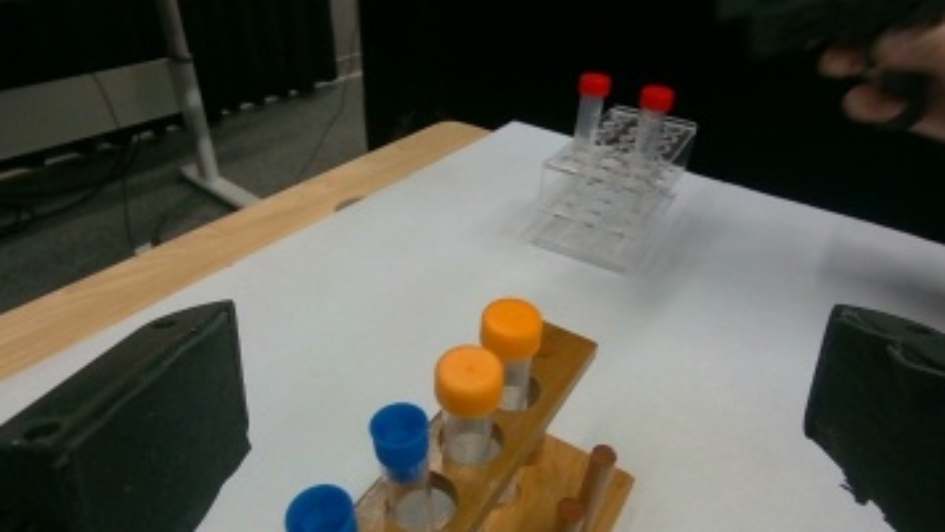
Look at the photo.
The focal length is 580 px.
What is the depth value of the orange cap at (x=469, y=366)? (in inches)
Around 6.9 inches
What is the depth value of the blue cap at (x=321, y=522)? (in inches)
Around 5.4 inches
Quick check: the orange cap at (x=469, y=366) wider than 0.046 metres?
No
